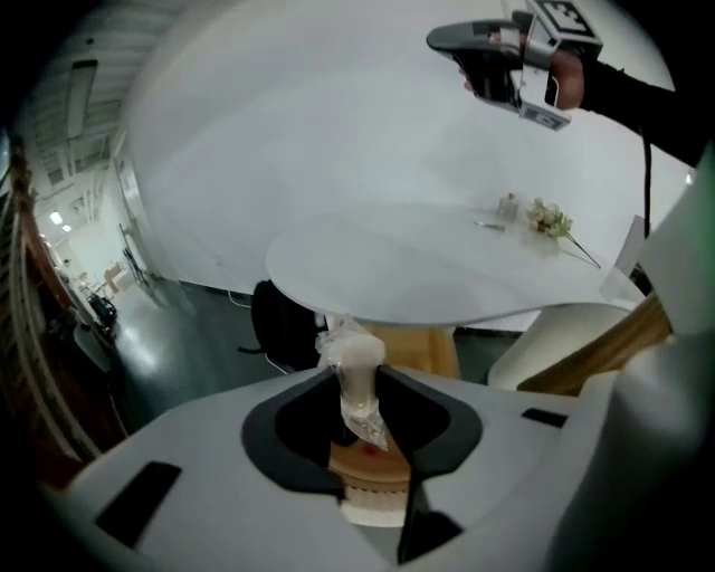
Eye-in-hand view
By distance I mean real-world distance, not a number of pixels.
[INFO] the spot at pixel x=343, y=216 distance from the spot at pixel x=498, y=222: 0.50 m
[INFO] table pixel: x=413, y=268
